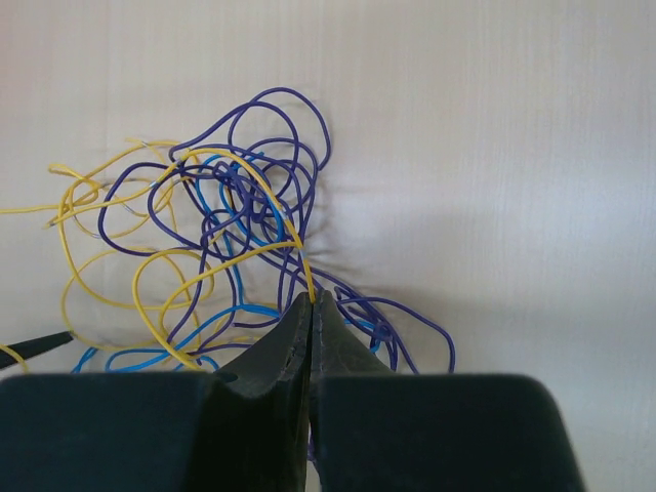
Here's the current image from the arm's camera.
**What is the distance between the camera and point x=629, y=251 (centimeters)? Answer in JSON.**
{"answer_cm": 16.1}

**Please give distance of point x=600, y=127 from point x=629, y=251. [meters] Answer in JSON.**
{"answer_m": 0.052}

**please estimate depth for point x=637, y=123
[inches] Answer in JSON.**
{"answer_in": 6.3}

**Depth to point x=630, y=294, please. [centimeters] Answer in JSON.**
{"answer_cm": 16.1}

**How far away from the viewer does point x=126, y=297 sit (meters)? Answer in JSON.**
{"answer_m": 0.240}

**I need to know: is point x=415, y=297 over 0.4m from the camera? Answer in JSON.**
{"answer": false}

